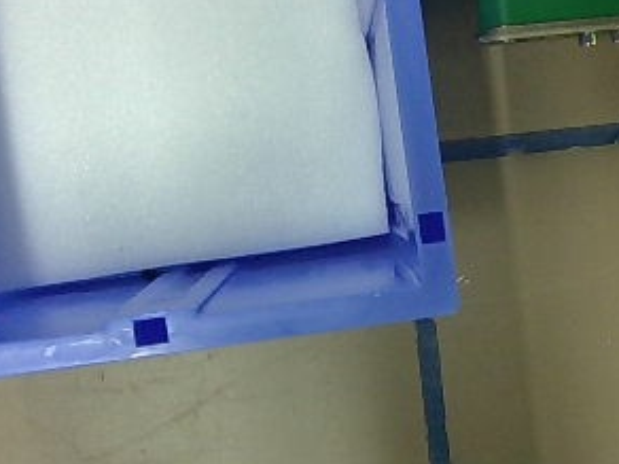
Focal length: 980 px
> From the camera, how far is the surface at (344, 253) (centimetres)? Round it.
43
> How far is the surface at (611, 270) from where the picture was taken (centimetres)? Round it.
46
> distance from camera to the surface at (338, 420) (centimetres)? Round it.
47
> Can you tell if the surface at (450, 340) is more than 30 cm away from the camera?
Yes.
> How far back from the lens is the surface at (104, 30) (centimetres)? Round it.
42
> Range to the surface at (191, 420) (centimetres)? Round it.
47
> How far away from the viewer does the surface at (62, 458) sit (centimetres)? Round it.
48
